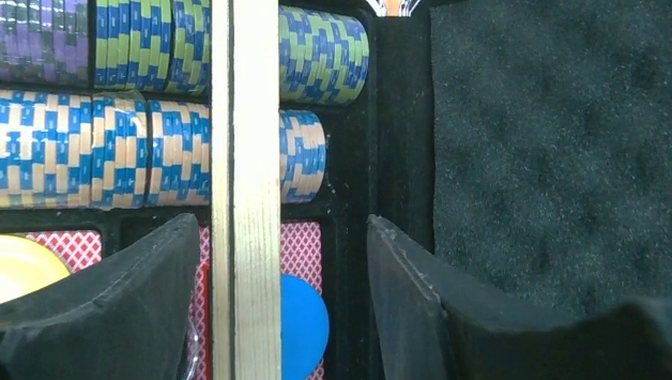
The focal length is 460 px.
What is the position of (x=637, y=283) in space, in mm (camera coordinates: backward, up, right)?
(-171, -33, 106)

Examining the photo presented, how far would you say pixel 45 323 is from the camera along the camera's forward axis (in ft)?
0.210

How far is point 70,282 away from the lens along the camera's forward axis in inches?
3.53

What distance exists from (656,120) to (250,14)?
0.469 feet

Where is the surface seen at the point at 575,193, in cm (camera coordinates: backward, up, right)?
(-18.3, -0.1, 9.1)

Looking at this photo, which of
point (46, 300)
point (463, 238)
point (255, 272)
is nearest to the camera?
point (46, 300)

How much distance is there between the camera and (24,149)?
13.1 centimetres

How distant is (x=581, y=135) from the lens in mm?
181

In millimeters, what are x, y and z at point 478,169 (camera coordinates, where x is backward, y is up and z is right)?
(-204, 9, 61)

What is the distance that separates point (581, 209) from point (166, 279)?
6.01 inches

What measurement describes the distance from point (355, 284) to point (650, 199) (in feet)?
0.381

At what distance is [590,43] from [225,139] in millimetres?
143

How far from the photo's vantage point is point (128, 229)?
0.167 m

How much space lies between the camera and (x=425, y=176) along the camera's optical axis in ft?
0.698

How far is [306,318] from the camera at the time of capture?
199 mm

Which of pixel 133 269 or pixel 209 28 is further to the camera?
pixel 209 28

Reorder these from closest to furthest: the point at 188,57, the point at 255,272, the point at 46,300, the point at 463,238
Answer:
1. the point at 46,300
2. the point at 255,272
3. the point at 188,57
4. the point at 463,238

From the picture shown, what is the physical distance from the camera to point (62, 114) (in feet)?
0.452

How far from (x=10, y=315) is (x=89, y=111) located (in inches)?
3.58

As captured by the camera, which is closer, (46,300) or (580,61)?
(46,300)

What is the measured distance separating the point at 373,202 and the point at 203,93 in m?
0.085

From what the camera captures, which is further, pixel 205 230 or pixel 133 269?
pixel 205 230

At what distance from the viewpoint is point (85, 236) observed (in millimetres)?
160
